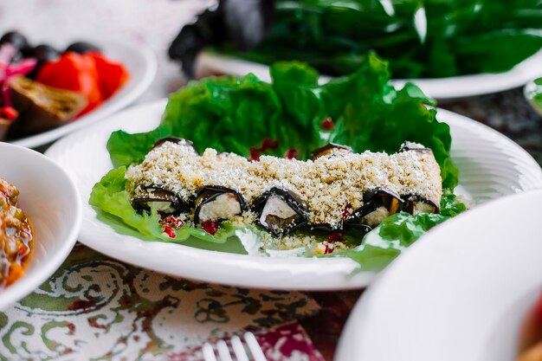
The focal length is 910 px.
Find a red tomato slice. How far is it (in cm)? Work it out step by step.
Pixel: (74, 77)
Edges: (48, 62), (103, 97)
Apparent span = √((103 - 48)² + (97 - 62)²) = 65 px
Real span ≈ 4.3 cm
Distance = focal length × real span / apparent span = 910 × 4.3 / 65 = 60.2 cm
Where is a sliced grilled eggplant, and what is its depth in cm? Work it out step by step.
Pixel: (280, 211)
Edges: (254, 203), (307, 220)
Apparent span = √((307 - 254)² + (220 - 203)²) = 56 px
Real span ≈ 2.7 cm
Distance = focal length × real span / apparent span = 910 × 2.7 / 56 = 43.9 cm
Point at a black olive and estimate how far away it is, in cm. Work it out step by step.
Pixel: (82, 48)
Edges: (66, 48), (100, 49)
Apparent span = √((100 - 66)² + (49 - 48)²) = 34 px
Real span ≈ 2.4 cm
Distance = focal length × real span / apparent span = 910 × 2.4 / 34 = 64.2 cm
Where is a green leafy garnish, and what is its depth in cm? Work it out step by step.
Pixel: (294, 130)
Edges: (107, 148), (448, 127)
Apparent span = √((448 - 107)² + (148 - 127)²) = 342 px
Real span ≈ 19.4 cm
Distance = focal length × real span / apparent span = 910 × 19.4 / 342 = 51.6 cm
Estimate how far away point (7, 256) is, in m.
0.394
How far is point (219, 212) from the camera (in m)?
0.443
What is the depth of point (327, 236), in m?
0.440
